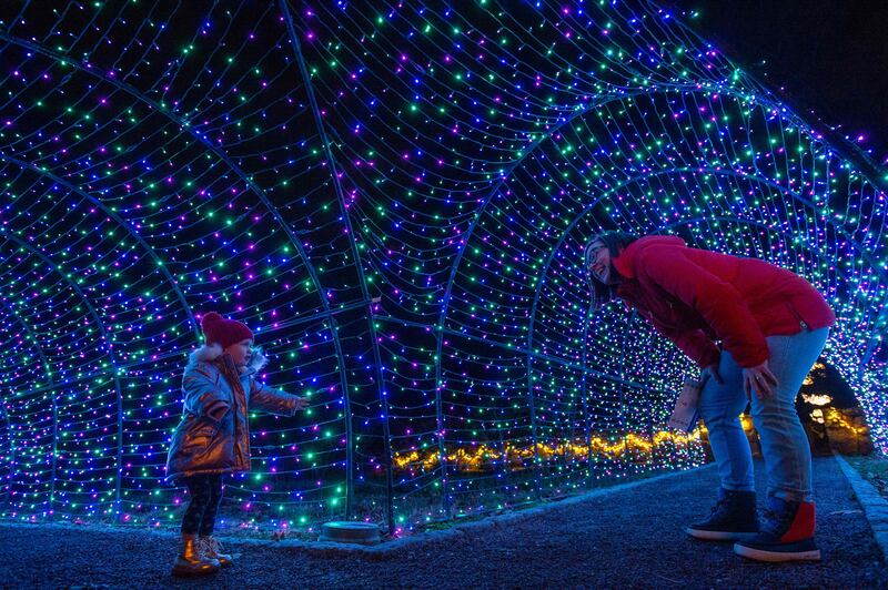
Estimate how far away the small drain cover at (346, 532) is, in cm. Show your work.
Edges: (321, 530), (380, 534)
True size ≈ 34.9 cm
Apparent size = √((380 − 321)² + (534 − 530)²) = 59 px
Focal length ≈ 530 px
Distance from the camera = focal length × true size / apparent size = 530 × 34.9 / 59 = 313.5 cm
